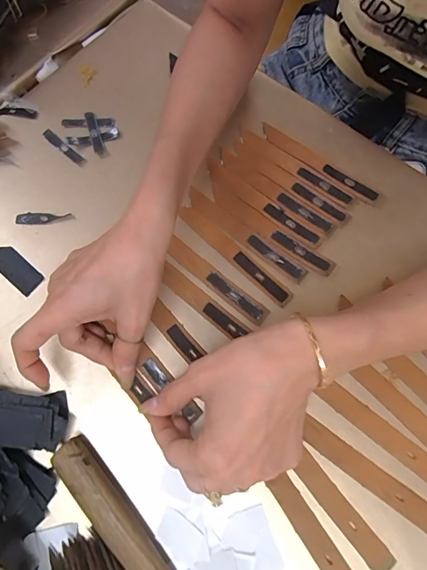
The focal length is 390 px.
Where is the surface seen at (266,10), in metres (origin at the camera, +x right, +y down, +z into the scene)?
(0.044, -0.228, 0.296)

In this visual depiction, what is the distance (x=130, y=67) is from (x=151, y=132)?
8.8 centimetres

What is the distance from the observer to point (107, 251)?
252 millimetres

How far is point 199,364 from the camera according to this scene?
0.271 m

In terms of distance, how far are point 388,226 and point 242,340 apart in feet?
0.604

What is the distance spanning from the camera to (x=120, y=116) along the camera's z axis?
36.8cm

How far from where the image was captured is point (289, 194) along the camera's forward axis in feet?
1.160

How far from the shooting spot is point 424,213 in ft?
1.170

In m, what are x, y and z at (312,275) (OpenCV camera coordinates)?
(0.081, -0.011, 0.336)

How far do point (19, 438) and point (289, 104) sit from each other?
375 mm

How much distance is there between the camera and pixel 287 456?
0.880ft

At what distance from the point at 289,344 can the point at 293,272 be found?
0.097 m

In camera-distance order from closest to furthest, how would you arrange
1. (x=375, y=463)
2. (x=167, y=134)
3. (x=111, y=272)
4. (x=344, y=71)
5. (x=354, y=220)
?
(x=111, y=272) < (x=167, y=134) < (x=375, y=463) < (x=354, y=220) < (x=344, y=71)

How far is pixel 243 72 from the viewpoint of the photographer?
31.7 centimetres

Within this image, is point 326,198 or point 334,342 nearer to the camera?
point 334,342

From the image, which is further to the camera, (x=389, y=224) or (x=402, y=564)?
(x=389, y=224)

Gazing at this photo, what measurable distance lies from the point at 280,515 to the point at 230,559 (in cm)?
4.4

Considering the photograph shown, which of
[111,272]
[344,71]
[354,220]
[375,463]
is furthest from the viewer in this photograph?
[344,71]

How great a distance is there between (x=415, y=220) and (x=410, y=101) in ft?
0.436

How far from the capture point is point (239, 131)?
14.43 inches

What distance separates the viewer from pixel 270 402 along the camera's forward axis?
9.77 inches

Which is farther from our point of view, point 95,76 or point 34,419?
point 95,76

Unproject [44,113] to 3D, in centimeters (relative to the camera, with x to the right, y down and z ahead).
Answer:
(-17.5, -17.9, 36.2)
